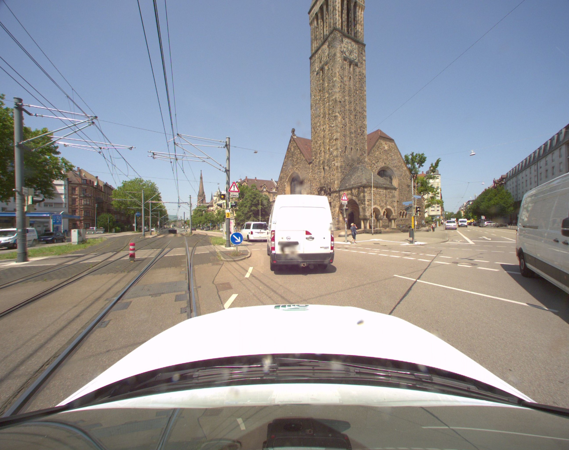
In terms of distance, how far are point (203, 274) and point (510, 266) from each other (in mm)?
10606

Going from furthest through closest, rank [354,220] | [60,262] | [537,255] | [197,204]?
1. [197,204]
2. [354,220]
3. [60,262]
4. [537,255]

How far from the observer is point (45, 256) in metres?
11.5

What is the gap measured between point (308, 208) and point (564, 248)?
16.7 ft

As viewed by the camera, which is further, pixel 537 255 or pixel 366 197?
pixel 366 197

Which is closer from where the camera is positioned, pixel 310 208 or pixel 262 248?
pixel 310 208

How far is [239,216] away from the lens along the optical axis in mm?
56321

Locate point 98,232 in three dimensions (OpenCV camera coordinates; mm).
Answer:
(-59555, 2682, 66558)

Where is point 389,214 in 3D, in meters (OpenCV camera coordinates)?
(15.49, -1.40, 32.55)

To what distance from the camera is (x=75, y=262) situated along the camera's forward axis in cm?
973

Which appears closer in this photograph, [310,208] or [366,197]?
[310,208]

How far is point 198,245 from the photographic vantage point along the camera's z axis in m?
16.5

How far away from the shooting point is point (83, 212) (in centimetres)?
6703

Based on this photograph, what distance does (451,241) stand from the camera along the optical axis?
781 inches

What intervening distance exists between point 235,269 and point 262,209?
48.5 m

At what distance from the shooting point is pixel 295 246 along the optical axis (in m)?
6.45

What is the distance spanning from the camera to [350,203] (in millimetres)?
34646

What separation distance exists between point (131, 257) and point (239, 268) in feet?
23.4

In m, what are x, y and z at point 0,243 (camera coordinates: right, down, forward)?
(-24.95, 1.67, 18.42)

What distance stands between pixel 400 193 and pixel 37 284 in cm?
4961

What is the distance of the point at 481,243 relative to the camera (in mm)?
17011

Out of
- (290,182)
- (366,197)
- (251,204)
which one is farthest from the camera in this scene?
(251,204)

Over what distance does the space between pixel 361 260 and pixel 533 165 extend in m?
75.7
